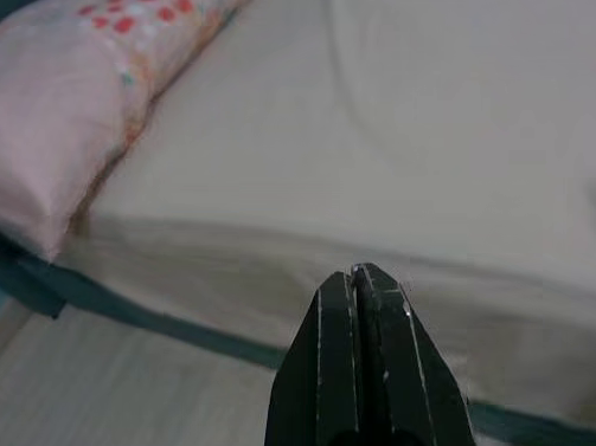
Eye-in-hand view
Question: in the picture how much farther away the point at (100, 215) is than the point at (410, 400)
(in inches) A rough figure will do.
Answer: 22 inches

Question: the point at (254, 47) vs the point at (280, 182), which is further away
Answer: The point at (254, 47)

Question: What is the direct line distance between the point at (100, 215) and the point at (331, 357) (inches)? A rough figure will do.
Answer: 24 inches

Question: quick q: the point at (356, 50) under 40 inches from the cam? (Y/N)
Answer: Y

